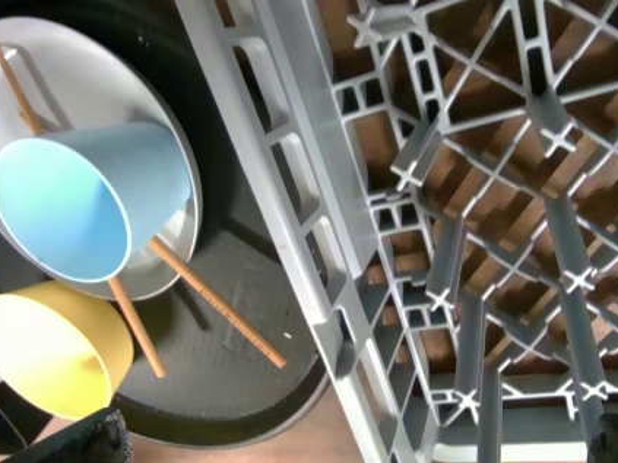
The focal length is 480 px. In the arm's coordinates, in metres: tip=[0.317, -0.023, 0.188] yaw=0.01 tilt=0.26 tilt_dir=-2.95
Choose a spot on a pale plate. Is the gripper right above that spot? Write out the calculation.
Pale plate: pixel (85, 89)
Where the gripper would land: (443, 170)
Gap right in the picture ≈ -0.224 m
Gap up in the picture ≈ 0.036 m
Picture right, in the arm's axes = (cos(yaw), sin(yaw)) = (cos(0.01), sin(0.01)) = (1.000, 0.010)
Picture up, in the arm's axes = (-sin(yaw), cos(yaw)) = (-0.010, 1.000)
Move = gap right × picture right + gap up × picture up = -0.224 × (1.000, 0.010) + 0.036 × (-0.010, 1.000) = (-0.224, 0.034) m
Goal = tip + move = (0.317, -0.023) + (-0.224, 0.034) = (0.093, 0.011) m
Length of the move = √((-0.224)² + 0.034²) = 0.227 m
Lined up (within 0.02 m)? 0.227 ≥ 0.02, so no
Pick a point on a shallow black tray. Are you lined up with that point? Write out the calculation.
Shallow black tray: pixel (228, 400)
Where the gripper would land: (443, 170)
Gap right in the picture ≈ -0.162 m
Gap up in the picture ≈ -0.213 m
Picture right, in the arm's axes = (cos(yaw), sin(yaw)) = (cos(0.01), sin(0.01)) = (1.000, 0.010)
Picture up, in the arm's axes = (-sin(yaw), cos(yaw)) = (-0.010, 1.000)
Move = gap right × picture right + gap up × picture up = -0.162 × (1.000, 0.010) + (-0.213) × (-0.010, 1.000) = (-0.160, -0.215) m
Goal = tip + move = (0.317, -0.023) + (-0.160, -0.215) = (0.157, -0.238) m
Length of the move = √((-0.160)² + (-0.215)²) = 0.268 m
Lined up (within 0.02 m)? 0.268 ≥ 0.02, so no
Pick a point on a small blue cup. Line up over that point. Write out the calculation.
Small blue cup: pixel (69, 192)
Where the gripper would land: (443, 170)
Gap right in the picture ≈ -0.204 m
Gap up in the picture ≈ -0.013 m
Picture right, in the arm's axes = (cos(yaw), sin(yaw)) = (cos(0.01), sin(0.01)) = (1.000, 0.010)
Picture up, in the arm's axes = (-sin(yaw), cos(yaw)) = (-0.010, 1.000)
Move = gap right × picture right + gap up × picture up = -0.204 × (1.000, 0.010) + (-0.013) × (-0.010, 1.000) = (-0.204, -0.015) m
Goal = tip + move = (0.317, -0.023) + (-0.204, -0.015) = (0.113, -0.038) m
Length of the move = √((-0.204)² + (-0.015)²) = 0.205 m
Lined up to begin with (within 0.02 m)? 0.205 ≥ 0.02, so no
